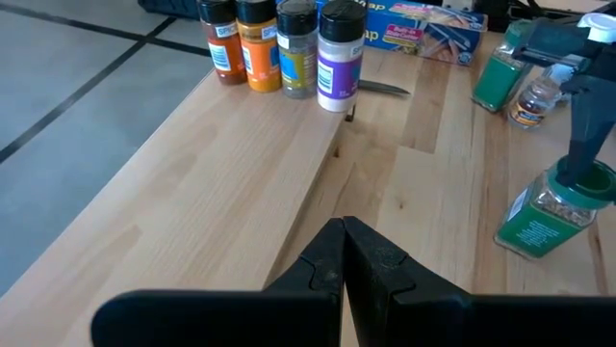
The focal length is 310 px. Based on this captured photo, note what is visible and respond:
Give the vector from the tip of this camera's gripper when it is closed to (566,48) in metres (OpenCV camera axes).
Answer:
(0.159, -0.103, 0.094)

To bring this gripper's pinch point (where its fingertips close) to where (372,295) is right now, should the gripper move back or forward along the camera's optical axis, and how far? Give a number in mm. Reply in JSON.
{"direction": "back", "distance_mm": 40}

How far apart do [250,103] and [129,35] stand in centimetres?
217.6

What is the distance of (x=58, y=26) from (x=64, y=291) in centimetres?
268.2

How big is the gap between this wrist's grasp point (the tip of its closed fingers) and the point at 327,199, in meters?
0.242

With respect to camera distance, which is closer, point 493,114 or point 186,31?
point 493,114

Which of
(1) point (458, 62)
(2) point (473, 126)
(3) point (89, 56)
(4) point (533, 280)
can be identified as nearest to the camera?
(4) point (533, 280)

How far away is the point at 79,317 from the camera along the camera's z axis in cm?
24.0

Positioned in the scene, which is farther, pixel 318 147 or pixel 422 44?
pixel 422 44

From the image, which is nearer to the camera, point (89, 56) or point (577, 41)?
point (577, 41)

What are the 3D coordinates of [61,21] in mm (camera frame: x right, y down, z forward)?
(-1749, -1087, 2168)

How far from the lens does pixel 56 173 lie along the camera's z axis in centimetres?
139.1

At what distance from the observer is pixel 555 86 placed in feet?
1.219

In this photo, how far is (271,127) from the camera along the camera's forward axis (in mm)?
358

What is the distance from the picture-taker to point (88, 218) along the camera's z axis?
29.4cm

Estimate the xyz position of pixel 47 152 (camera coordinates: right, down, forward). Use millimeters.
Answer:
(-1246, -113, 1463)

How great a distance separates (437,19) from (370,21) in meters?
0.102

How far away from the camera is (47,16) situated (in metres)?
2.209

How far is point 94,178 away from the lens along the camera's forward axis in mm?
1363

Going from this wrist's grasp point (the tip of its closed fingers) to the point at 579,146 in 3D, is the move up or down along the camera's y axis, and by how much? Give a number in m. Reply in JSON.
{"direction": "up", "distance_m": 0.041}

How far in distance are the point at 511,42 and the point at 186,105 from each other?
0.395 meters

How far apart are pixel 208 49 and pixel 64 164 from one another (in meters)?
1.013

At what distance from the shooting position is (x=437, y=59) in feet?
1.637

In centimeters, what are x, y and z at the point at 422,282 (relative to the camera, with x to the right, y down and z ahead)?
(2.2, 2.1, 6.1)

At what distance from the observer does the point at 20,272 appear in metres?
1.119

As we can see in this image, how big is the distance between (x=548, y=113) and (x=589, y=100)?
8.16 inches

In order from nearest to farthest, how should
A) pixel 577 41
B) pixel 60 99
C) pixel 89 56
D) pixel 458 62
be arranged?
pixel 577 41, pixel 458 62, pixel 60 99, pixel 89 56
